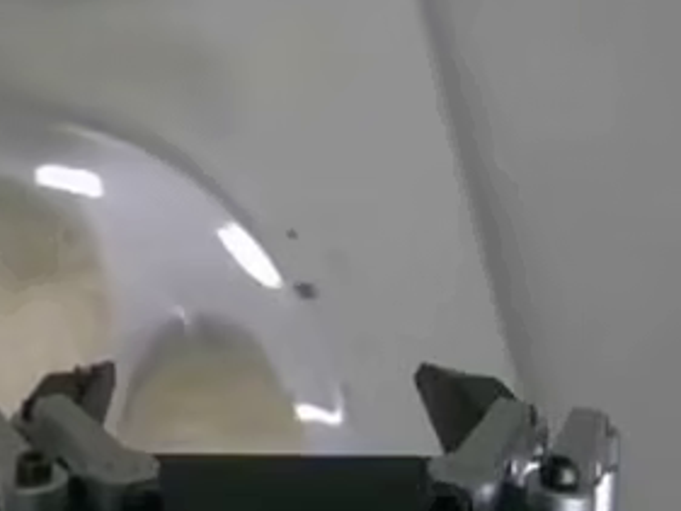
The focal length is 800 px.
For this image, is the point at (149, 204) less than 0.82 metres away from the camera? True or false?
true
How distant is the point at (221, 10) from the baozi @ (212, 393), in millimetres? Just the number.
184
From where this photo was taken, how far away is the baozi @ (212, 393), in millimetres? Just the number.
348
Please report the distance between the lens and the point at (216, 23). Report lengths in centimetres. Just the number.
37.9
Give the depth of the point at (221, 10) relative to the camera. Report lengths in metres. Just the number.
0.382
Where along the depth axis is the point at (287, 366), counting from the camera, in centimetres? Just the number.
37.1
